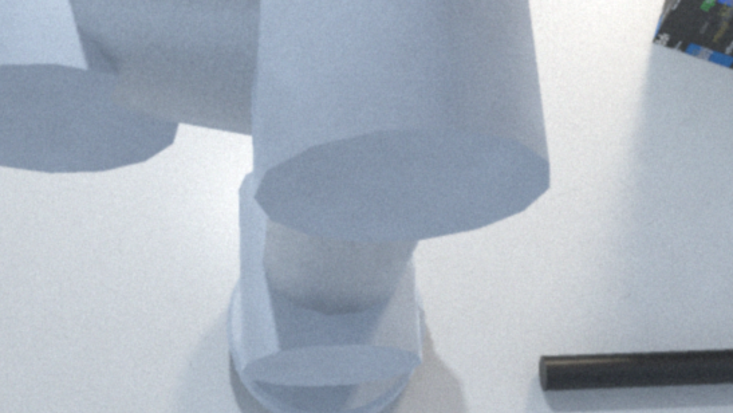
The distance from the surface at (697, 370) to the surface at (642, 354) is 4 cm.
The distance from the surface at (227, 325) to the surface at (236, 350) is 2 cm.
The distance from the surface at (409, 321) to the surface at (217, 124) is 22 cm.
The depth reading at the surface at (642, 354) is 74 cm.
